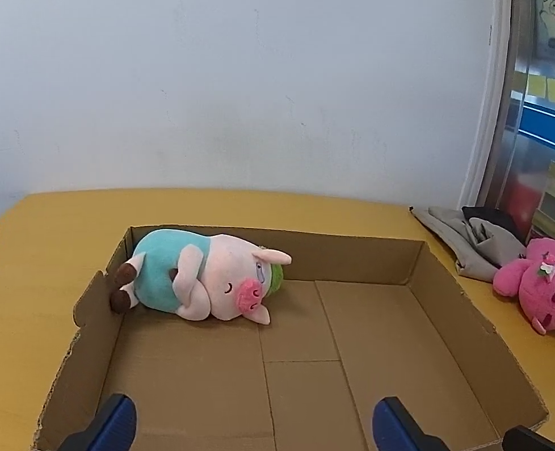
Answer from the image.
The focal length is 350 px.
Depth to the point at (24, 333), please. Measure in cm. Digits only.
Answer:
34.1
How far away does the point at (71, 60) sit from the point where this was shot (cm)? Digits only.
Answer:
69.2
For the log: distance between the point at (380, 30) and the point at (166, 222) (cm)? Digits only.
Answer:
71.3
Need depth of the point at (368, 177) from the camera. Measure in cm. Digits only.
Answer:
94.6
Would you say the point at (380, 30) or the point at (297, 333) is farther from the camera?
Answer:
point at (380, 30)
From the camera, how far is the point at (166, 222) (cm)? Digits only.
Answer:
67.6
Based on this photo, what's the distance between the point at (71, 60) and the point at (297, 333) (cm)? Digits only.
Answer:
82.3
